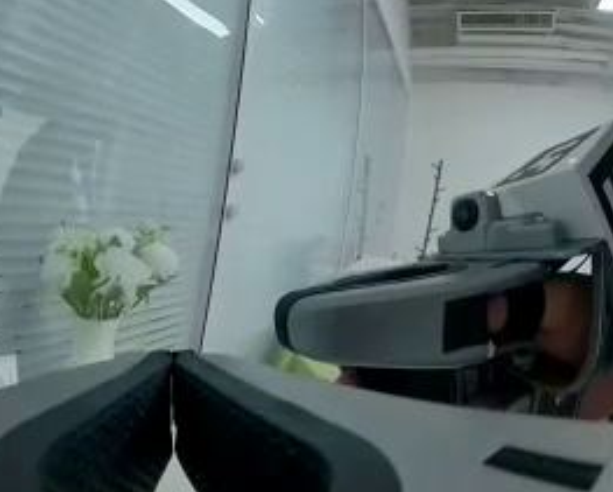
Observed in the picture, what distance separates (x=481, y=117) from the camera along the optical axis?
325.9 cm

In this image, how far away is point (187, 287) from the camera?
0.661m

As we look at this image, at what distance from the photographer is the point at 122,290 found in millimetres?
311

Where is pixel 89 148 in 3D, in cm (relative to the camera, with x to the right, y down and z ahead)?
(-28.2, -12.7, 39.3)

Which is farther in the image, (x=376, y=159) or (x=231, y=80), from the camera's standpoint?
(x=376, y=159)

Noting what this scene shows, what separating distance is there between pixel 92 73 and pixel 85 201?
0.181 meters

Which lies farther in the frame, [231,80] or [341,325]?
[231,80]

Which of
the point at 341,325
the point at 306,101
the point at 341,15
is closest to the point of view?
the point at 341,325

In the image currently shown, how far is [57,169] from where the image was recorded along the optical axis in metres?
0.354

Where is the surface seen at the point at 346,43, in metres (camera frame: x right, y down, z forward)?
(0.206, -0.806, 1.346)

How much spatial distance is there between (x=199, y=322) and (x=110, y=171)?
0.398 meters

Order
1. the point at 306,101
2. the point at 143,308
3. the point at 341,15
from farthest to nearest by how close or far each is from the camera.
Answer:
1. the point at 341,15
2. the point at 306,101
3. the point at 143,308

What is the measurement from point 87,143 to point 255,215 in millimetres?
490

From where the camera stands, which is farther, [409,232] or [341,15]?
[409,232]

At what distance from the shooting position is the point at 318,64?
1.089 m

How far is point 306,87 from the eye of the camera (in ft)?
3.345

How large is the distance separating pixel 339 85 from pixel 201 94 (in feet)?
2.838

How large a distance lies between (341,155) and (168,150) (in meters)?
1.007

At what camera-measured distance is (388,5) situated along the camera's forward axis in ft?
6.904

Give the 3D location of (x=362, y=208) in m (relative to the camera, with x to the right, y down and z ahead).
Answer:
(0.299, -0.193, 1.960)

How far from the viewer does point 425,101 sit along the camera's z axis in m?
3.397

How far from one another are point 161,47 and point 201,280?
1.476 feet

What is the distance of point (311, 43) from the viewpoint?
1.008m
